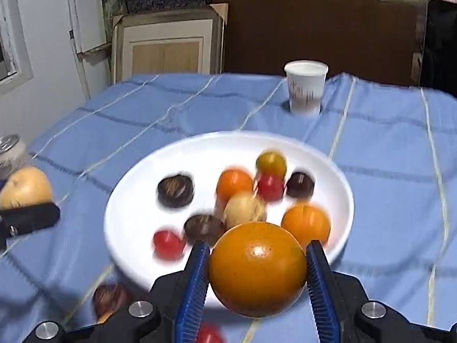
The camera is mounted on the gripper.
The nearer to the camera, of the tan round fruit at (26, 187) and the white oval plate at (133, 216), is the tan round fruit.
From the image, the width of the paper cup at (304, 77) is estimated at 61 millimeters.
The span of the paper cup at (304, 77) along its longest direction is 96 millimeters.
